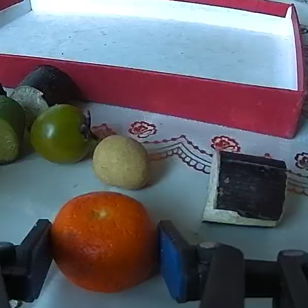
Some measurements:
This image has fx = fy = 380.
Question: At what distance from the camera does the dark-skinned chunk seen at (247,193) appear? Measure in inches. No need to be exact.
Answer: Around 6 inches

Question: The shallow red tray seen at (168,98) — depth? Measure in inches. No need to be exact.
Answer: Around 9 inches

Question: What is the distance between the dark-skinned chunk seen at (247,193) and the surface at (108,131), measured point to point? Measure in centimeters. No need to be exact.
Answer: Around 11 centimeters

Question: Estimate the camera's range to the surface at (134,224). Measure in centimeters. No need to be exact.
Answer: Around 13 centimeters

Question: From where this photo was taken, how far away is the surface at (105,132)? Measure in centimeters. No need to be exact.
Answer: Around 24 centimeters

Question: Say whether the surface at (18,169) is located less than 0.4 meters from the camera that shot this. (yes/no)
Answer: Yes

